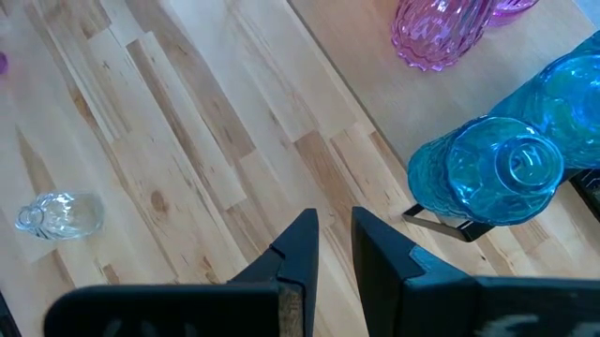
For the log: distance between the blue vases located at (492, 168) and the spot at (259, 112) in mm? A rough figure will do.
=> 317 millimeters.
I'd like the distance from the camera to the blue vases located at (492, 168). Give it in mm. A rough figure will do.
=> 148 millimeters.
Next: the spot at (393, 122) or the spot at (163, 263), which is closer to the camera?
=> The spot at (393, 122).
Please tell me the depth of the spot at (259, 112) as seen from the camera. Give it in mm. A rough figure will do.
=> 414 millimeters.
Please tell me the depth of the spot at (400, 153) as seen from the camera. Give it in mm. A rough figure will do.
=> 255 millimeters.
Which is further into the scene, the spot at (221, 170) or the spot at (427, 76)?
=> The spot at (221, 170).
